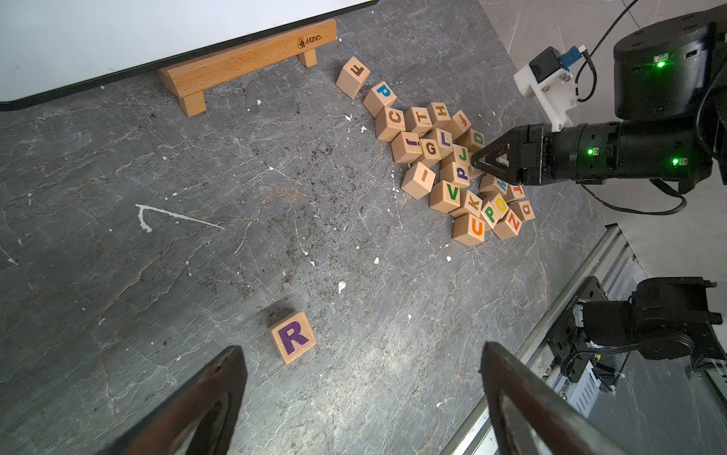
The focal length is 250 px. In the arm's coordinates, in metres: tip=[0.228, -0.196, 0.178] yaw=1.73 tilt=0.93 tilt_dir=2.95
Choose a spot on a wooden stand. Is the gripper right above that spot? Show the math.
Wooden stand: pixel (195, 74)
Spot straight below the gripper: (293, 343)
Offset right in the picture ≈ -0.107 m
Offset up in the picture ≈ 0.195 m
Picture right, in the arm's axes = (cos(yaw), sin(yaw)) = (cos(1.73), sin(1.73)) = (-0.159, 0.987)
Picture up, in the arm's axes = (-sin(yaw), cos(yaw)) = (-0.987, -0.159)
Move = offset right * picture right + offset up * picture up = -0.107 * (-0.159, 0.987) + 0.195 * (-0.987, -0.159) = (-0.175, -0.137) m
Target = tip + move = (0.228, -0.196) + (-0.175, -0.137) = (0.053, -0.333) m
Distance to move = sqrt((-0.175)^2 + (-0.137)^2) = 0.222 m
Lined up (within 0.02 m)? 0.222 >= 0.02, so no
